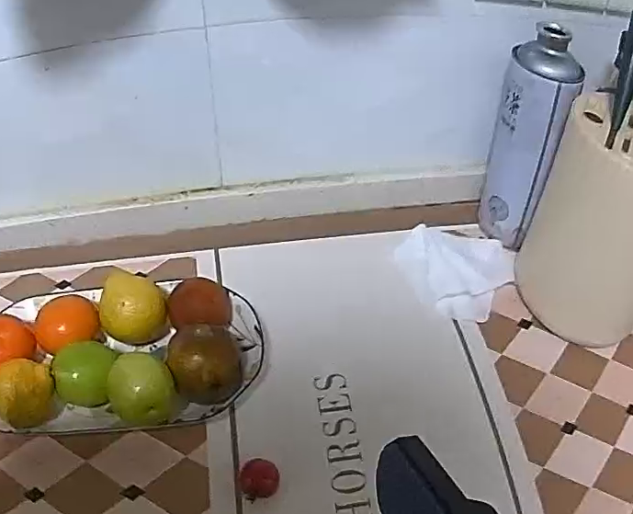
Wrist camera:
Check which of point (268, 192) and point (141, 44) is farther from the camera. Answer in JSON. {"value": "point (268, 192)"}
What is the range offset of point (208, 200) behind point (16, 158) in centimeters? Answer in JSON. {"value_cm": 8.2}
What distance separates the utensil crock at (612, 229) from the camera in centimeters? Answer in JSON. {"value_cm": 44.5}
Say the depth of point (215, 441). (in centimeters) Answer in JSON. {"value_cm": 43.9}
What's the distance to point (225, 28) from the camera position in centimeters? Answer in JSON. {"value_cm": 47.9}
